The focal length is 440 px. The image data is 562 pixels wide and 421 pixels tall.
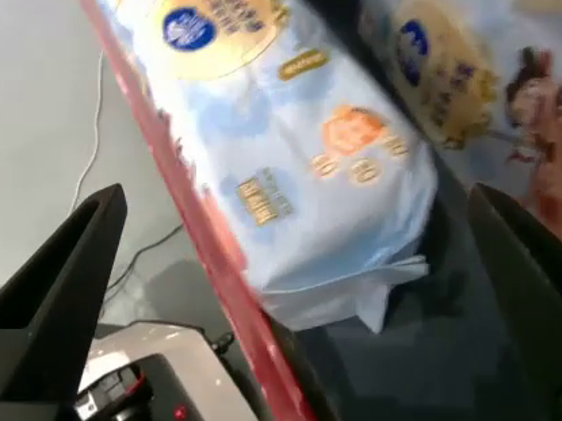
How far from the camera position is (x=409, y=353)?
220 mm

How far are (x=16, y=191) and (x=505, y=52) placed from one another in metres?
1.511

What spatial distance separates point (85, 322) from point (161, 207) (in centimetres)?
122.9

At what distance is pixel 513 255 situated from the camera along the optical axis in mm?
99

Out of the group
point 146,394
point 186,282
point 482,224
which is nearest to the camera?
point 482,224

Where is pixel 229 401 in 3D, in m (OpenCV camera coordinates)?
(-0.103, 0.378, 0.863)

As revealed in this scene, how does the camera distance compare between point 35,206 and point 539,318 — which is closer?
point 539,318

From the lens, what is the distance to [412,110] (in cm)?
26.0

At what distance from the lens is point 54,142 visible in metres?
1.409

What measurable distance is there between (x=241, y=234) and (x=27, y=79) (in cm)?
170.1

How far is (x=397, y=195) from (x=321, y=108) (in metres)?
0.043

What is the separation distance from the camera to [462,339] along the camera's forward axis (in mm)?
221

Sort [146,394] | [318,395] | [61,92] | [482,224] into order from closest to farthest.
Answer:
[482,224], [318,395], [146,394], [61,92]

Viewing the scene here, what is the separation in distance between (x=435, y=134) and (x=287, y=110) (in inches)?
4.57

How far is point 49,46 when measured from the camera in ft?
5.091

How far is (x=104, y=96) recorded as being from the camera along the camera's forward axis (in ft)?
4.745

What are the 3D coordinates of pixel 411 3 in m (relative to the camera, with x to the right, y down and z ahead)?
(0.066, -0.107, 0.230)

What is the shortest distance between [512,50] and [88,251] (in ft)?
0.562

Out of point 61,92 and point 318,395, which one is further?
point 61,92

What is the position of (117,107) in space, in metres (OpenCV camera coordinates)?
(-0.540, -0.339, 1.425)

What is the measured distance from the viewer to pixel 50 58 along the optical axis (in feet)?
5.024

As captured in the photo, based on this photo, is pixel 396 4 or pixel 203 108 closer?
pixel 203 108

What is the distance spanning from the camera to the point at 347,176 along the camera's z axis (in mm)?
145
